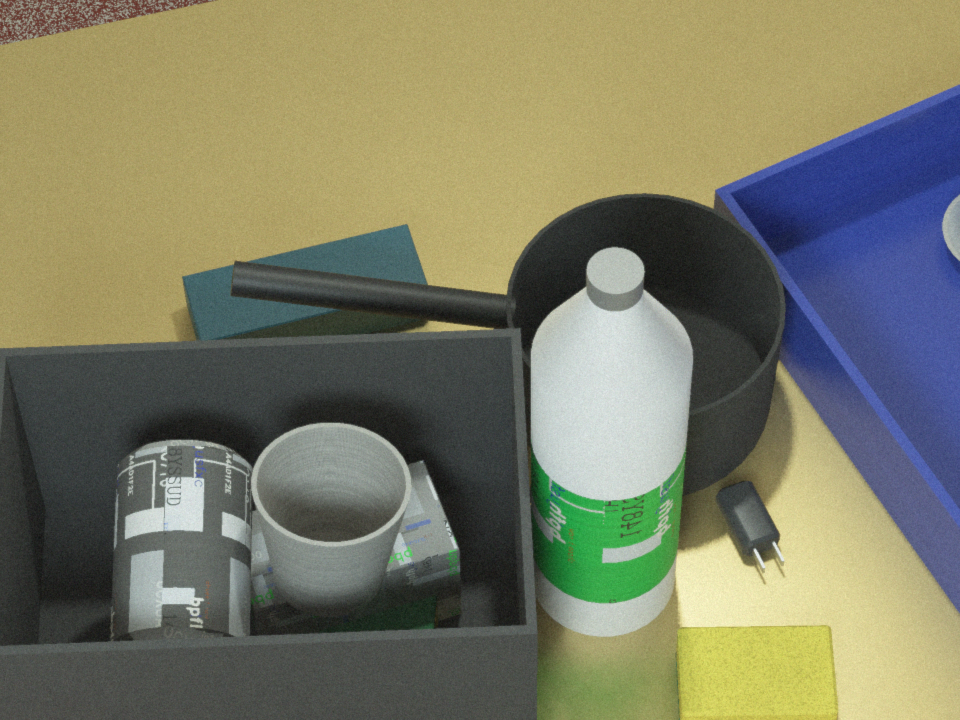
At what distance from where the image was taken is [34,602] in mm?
1737

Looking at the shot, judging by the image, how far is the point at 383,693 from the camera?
160.4cm

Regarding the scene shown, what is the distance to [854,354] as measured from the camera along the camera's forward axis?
6.095 ft

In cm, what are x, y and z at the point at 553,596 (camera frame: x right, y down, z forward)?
(4.4, 14.1, 173.3)

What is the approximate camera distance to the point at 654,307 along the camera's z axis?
1548 millimetres

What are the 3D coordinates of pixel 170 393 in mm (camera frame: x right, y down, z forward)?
(-181, 20, 1700)

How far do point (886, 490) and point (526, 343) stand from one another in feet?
0.821

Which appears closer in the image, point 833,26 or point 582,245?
point 582,245

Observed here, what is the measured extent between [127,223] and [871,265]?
19.32 inches

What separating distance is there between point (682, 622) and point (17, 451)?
409 millimetres

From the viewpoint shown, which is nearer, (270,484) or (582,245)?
(270,484)

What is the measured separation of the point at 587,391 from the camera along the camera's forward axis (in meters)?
1.550

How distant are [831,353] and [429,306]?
24.7cm

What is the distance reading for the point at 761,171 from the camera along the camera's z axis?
1.852 meters

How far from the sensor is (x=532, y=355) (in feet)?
5.184

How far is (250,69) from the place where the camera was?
200.3cm

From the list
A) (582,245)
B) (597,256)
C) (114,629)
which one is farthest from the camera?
(582,245)
